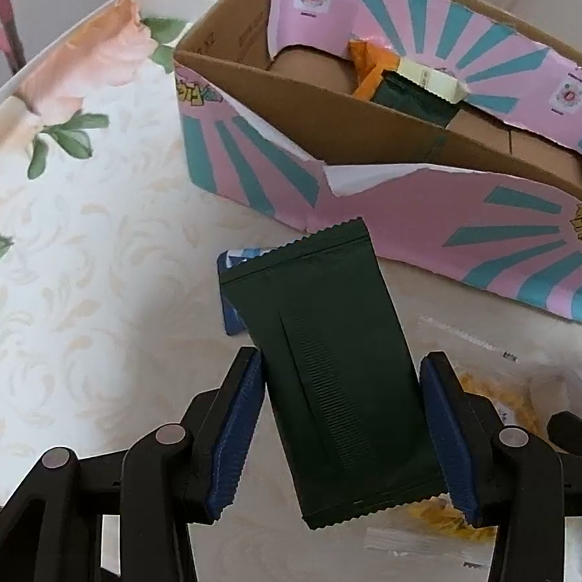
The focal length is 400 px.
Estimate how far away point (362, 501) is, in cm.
10.3
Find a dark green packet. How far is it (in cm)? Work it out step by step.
Location: (337, 374)
Endpoints: (270, 401), (409, 352)
Size in the image = √((409 − 270)² + (401 − 352)²) = 147 px
Physical size ≈ 4.4 cm
Distance from the camera = focal length × physical size ÷ size in the image = 400 × 4.4 ÷ 147 = 12.0 cm
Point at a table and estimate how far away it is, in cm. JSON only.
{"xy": [36, 250], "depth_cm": 19.3}
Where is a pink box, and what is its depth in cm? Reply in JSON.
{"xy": [429, 171], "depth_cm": 16.8}
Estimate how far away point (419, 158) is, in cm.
17.3
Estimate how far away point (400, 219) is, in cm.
21.4
